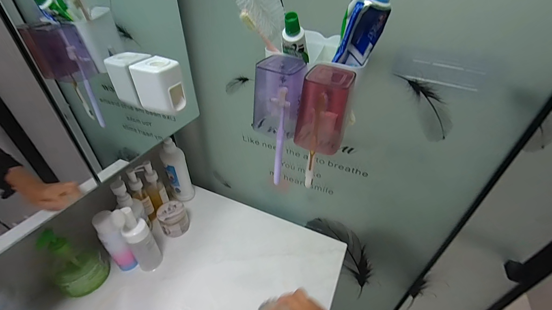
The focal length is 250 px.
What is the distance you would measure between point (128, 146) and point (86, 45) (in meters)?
0.400

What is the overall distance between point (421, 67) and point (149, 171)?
1.984 feet

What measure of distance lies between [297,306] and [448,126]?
1.296ft

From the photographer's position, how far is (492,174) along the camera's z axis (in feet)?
1.396

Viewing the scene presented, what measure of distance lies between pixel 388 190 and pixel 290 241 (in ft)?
0.847

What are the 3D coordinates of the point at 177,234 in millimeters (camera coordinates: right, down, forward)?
(-245, 197, 632)

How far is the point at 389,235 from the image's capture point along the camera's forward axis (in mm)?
600

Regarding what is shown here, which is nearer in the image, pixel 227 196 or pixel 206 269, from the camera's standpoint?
pixel 206 269

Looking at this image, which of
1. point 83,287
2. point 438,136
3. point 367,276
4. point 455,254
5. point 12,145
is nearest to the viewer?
point 438,136

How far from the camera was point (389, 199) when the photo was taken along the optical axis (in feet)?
1.841

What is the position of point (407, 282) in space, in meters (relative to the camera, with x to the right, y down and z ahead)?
(0.346, 0.335, 0.671)

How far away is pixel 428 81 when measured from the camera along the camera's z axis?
374mm

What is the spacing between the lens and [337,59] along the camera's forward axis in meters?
0.338

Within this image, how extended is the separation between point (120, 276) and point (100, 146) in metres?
0.576

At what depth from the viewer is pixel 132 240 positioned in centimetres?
50.9

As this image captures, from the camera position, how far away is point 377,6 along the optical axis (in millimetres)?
283

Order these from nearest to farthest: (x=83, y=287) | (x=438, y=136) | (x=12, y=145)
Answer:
(x=438, y=136) < (x=83, y=287) < (x=12, y=145)

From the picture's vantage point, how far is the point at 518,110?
1.205 feet

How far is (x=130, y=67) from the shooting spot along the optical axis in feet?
1.298

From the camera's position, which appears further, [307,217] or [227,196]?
[227,196]

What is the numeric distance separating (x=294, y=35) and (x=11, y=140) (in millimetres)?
1843

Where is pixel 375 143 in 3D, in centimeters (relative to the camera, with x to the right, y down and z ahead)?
(20.2, -2.4, 51.8)

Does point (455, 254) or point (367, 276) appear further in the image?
point (367, 276)
